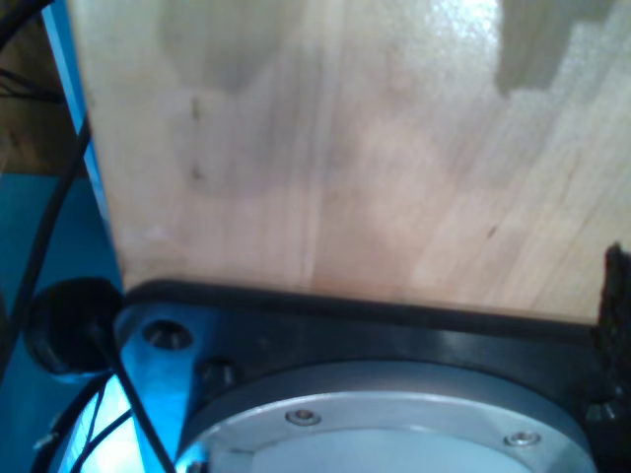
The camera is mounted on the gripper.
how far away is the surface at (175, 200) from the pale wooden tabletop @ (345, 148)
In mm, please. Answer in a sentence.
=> I'd say 36 mm.
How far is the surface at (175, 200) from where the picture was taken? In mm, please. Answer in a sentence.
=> I'd say 120 mm.
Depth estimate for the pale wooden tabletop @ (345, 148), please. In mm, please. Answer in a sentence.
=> The depth is 109 mm.
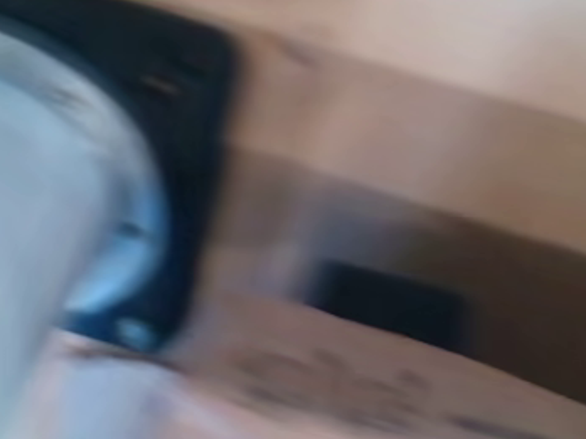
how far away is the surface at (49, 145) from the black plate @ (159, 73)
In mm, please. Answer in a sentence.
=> I'd say 40 mm.
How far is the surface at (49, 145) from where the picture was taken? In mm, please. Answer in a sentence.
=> I'd say 304 mm.
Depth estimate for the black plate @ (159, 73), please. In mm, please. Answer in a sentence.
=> The depth is 295 mm.
